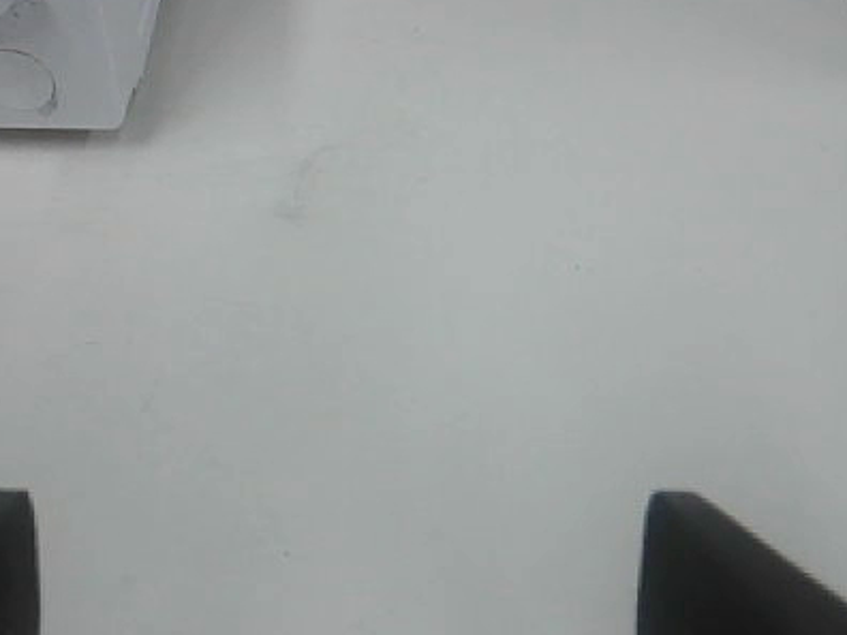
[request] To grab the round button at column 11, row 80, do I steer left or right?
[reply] Left.
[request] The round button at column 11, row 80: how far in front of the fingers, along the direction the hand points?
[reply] 400 mm.
